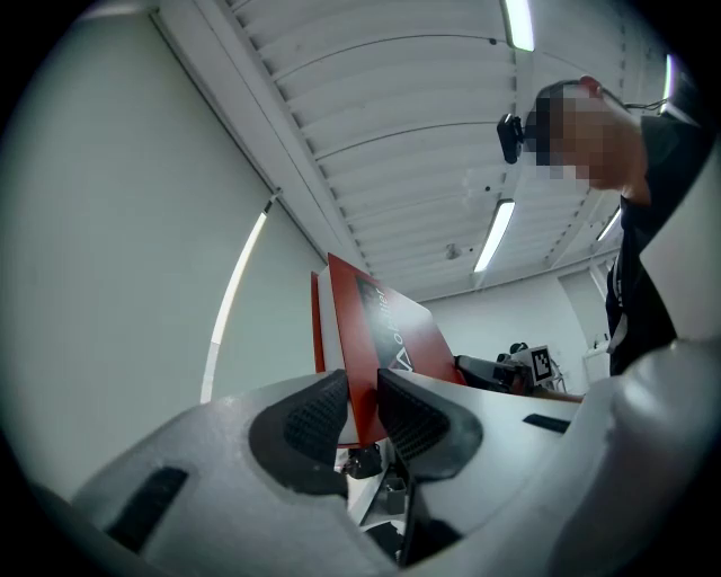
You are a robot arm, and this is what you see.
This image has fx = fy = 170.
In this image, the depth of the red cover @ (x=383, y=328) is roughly 5.6 inches.
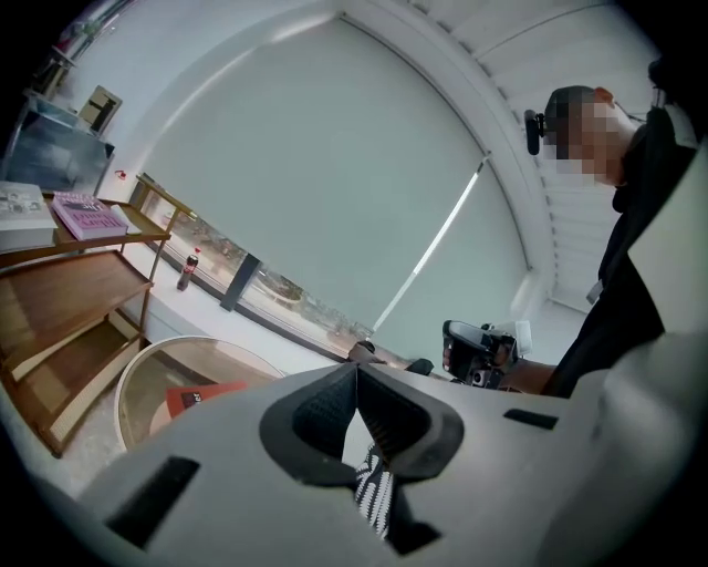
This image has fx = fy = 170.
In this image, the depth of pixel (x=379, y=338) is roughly 43.1 inches.
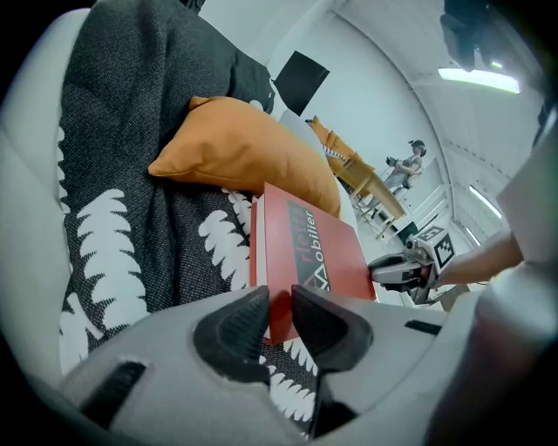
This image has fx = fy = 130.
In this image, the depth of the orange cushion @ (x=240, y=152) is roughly 5.3 inches.
